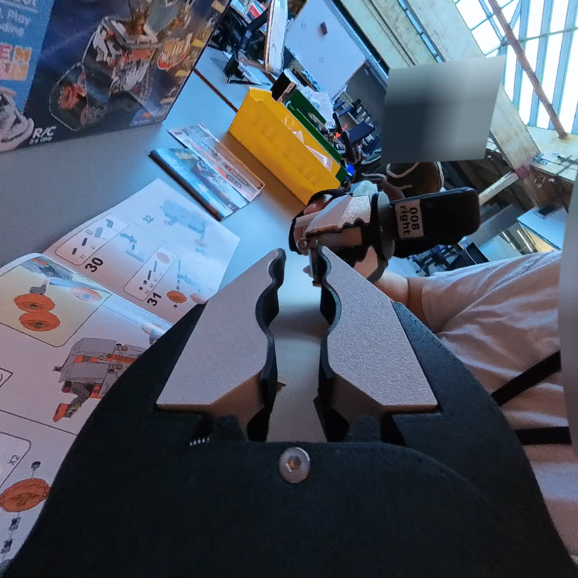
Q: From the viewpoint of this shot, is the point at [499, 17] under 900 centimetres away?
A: yes
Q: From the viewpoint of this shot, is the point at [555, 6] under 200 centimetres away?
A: no
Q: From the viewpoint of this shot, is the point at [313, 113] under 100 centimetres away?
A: no
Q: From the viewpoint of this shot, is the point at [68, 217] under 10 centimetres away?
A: no
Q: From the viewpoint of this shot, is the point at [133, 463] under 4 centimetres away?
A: no
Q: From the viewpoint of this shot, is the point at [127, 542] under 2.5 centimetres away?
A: no
